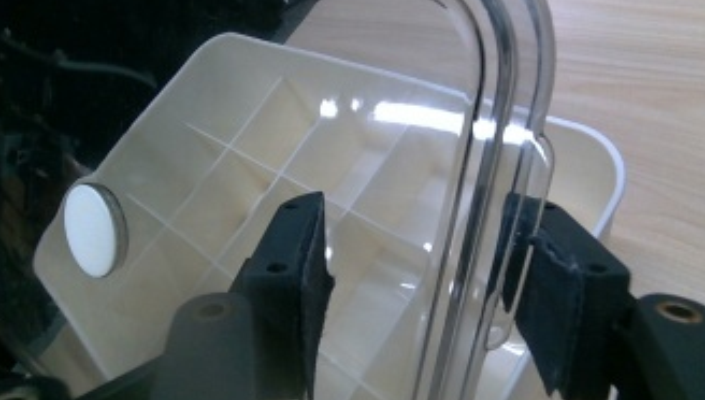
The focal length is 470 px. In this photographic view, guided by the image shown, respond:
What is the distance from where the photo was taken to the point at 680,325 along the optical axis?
60 millimetres

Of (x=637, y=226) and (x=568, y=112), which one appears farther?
(x=568, y=112)

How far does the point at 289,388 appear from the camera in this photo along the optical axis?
78 millimetres

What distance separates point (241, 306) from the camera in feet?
0.234

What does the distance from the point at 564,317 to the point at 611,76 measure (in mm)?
249

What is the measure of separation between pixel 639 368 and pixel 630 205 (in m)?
0.197

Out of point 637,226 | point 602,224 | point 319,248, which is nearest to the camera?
point 319,248

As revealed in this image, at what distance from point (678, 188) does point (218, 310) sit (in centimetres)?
23.7

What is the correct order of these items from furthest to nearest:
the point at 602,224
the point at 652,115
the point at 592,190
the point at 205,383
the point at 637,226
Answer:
1. the point at 652,115
2. the point at 637,226
3. the point at 592,190
4. the point at 602,224
5. the point at 205,383

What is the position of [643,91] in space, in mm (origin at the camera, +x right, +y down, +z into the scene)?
(165, -61, 255)

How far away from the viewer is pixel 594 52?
281 mm

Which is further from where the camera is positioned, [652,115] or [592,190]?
[652,115]

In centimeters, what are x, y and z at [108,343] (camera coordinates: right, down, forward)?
(-13.0, 7.6, 25.2)

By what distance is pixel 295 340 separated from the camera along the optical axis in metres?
0.075

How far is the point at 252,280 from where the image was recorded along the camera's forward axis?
2.88 inches

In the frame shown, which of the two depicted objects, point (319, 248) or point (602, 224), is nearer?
point (319, 248)

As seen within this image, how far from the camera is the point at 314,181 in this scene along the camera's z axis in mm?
285

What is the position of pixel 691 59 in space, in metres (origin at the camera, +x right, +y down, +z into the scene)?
(0.190, -0.079, 0.252)

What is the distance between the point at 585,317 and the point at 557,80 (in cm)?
25.2

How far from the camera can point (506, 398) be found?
0.143 metres

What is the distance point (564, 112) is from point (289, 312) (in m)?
0.249

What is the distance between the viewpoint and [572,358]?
0.069 metres
